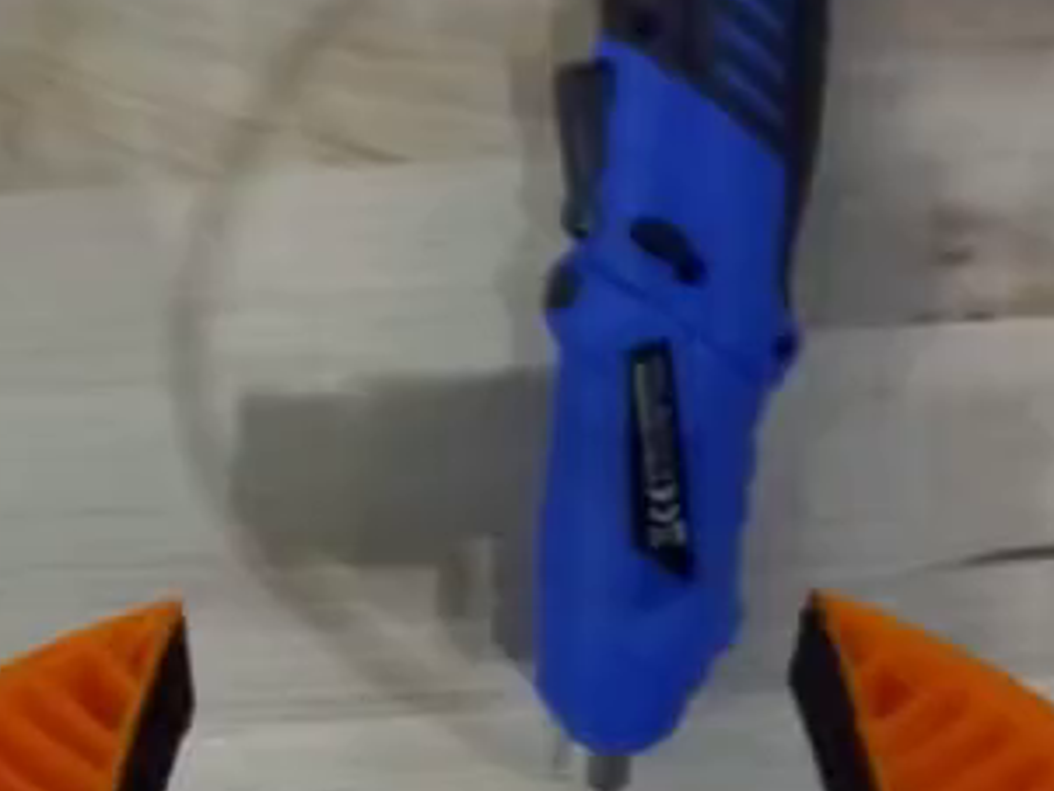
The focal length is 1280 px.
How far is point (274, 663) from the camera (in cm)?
33.0
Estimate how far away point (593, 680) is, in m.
0.285
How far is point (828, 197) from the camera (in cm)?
29.3
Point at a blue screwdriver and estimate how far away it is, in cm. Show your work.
Position in the image: (695, 96)
Opposite edges: (554, 389), (763, 402)
Size in the image = sqrt((763 - 554)**2 + (402 - 389)**2) = 209 px
True size ~ 4.5 cm
Distance from the camera = focal length * true size / size in the image = 1280 * 4.5 / 209 = 27.6 cm
